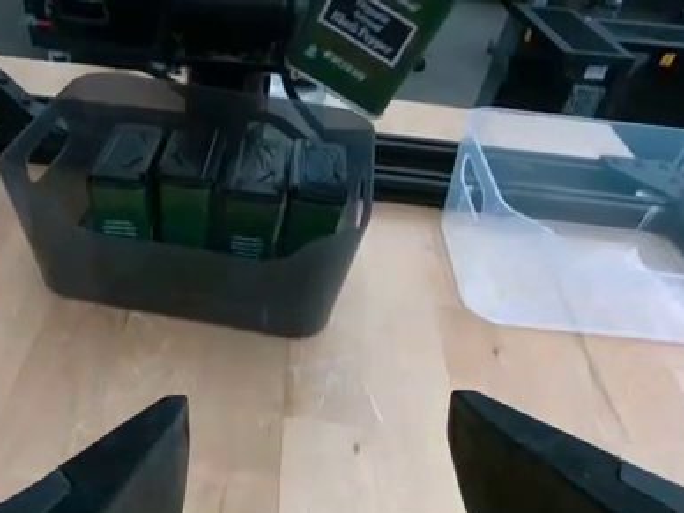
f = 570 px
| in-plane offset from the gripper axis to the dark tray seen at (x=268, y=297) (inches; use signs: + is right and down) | -0.2, 1.6 |
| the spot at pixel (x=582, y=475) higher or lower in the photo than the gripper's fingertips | lower |
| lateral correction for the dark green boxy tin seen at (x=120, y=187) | left |
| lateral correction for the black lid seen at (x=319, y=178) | right |
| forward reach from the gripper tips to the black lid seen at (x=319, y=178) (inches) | 8.2 |
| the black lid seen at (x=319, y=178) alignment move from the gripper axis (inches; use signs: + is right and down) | 0.8, -0.8 |
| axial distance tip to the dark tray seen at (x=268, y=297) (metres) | 0.198 |
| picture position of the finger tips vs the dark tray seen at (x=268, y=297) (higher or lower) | lower |
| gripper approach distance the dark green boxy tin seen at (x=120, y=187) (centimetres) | 19.4 |
